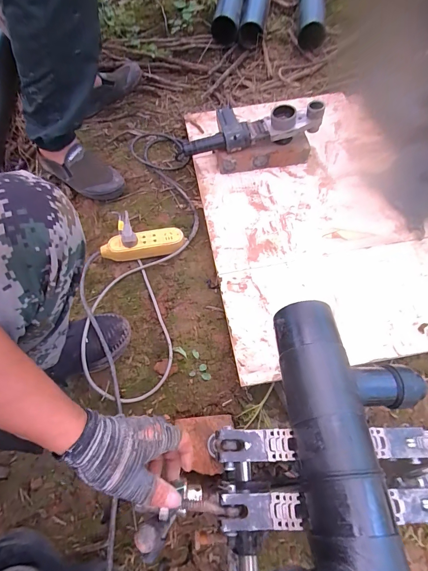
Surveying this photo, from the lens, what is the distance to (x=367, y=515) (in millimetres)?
315

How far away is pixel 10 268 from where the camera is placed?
11.86 inches

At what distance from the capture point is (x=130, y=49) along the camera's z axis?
3.812 ft

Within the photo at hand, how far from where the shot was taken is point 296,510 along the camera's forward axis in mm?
368

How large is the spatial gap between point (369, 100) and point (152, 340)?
0.977 meters

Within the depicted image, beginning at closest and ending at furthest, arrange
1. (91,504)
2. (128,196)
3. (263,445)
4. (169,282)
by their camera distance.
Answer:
(263,445) → (91,504) → (169,282) → (128,196)

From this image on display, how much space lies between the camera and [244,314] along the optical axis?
67.6 centimetres

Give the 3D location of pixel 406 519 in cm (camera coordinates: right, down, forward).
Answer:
(22.6, 27.5, 37.5)

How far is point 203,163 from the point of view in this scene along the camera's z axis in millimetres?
874

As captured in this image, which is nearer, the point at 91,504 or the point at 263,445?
the point at 263,445

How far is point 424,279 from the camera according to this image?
695mm

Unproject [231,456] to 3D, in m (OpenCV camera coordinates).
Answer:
(0.021, 0.204, 0.381)

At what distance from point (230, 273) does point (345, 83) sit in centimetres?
81.4

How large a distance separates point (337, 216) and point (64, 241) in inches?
25.75

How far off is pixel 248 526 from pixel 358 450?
146 mm

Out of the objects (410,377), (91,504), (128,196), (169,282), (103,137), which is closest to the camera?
(410,377)

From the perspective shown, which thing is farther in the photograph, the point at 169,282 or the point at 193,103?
the point at 193,103

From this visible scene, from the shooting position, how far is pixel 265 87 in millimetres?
1087

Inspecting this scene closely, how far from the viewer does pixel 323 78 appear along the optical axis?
1.087 m

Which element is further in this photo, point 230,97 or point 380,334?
point 230,97

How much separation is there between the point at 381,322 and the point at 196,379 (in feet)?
1.297

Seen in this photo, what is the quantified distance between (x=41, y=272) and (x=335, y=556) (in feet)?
1.316

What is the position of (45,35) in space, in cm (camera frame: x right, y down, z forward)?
(-31.4, -46.5, 59.6)
